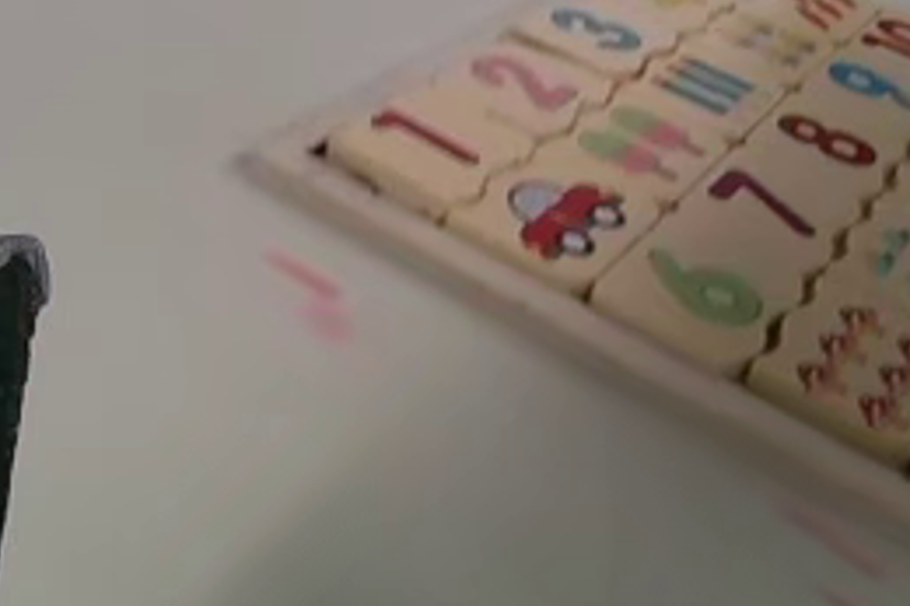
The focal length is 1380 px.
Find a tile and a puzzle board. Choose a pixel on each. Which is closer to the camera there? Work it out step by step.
Tile: at (547, 218), depth ≈ 24.2 cm
Puzzle board: at (719, 166), depth ≈ 27.2 cm
Compare the depths: 24.2 < 27.2
Closer to the camera: tile
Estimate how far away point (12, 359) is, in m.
0.09
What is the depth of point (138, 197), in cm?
22.5
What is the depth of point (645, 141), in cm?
27.4
